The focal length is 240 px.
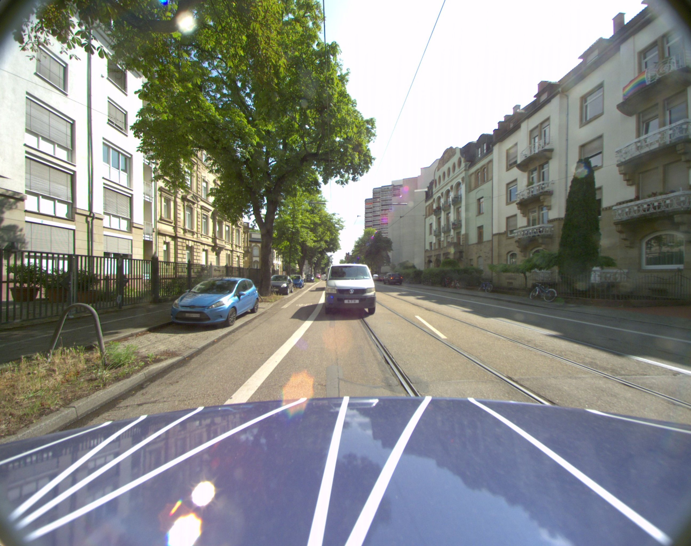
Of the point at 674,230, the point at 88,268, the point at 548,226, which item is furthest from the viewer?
the point at 548,226

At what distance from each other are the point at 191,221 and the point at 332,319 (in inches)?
883

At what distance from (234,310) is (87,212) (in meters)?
13.5

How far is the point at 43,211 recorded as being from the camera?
11838mm

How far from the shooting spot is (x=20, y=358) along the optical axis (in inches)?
178

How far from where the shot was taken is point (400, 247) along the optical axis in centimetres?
7460

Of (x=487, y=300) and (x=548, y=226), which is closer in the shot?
(x=487, y=300)

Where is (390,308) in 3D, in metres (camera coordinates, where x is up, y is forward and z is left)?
(-1.54, 11.27, -2.04)

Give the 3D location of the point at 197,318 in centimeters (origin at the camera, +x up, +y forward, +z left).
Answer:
(-119, 668, 411)

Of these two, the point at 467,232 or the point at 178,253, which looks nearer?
the point at 178,253

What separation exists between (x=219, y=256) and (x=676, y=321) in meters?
35.3

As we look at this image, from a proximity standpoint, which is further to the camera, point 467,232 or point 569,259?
point 467,232

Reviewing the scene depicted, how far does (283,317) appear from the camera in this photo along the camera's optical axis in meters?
9.53

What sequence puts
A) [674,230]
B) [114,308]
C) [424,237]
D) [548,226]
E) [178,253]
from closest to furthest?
[114,308] < [674,230] < [548,226] < [178,253] < [424,237]

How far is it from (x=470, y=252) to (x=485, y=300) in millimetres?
18184

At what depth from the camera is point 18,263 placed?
20.4 ft

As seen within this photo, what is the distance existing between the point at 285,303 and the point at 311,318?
523cm

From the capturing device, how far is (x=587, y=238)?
40.0 ft

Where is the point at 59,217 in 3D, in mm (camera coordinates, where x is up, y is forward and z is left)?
(2998, 12535, 14868)

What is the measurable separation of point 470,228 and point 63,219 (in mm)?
36527

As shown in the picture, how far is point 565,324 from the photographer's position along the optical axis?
815 centimetres

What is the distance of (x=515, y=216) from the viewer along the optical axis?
2421 cm

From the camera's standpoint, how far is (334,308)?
8288 mm
